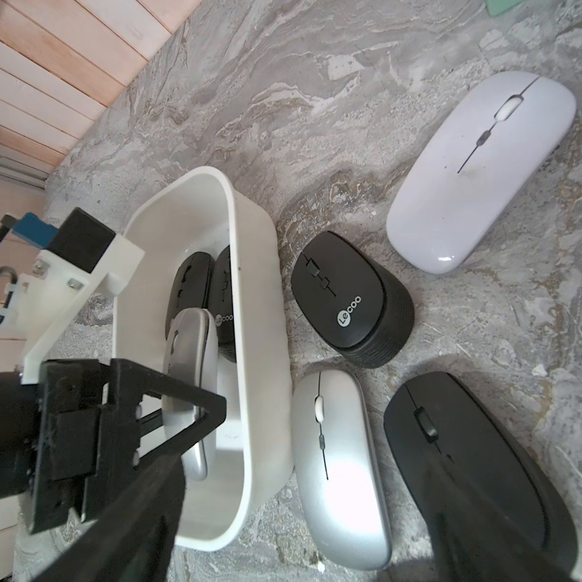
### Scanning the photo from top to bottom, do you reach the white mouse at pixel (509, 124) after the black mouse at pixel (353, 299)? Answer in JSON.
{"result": "no"}

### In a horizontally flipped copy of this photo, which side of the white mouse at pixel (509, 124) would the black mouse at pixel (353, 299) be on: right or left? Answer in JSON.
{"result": "right"}

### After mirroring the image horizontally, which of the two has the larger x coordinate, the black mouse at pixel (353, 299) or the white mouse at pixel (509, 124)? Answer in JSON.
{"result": "the black mouse"}

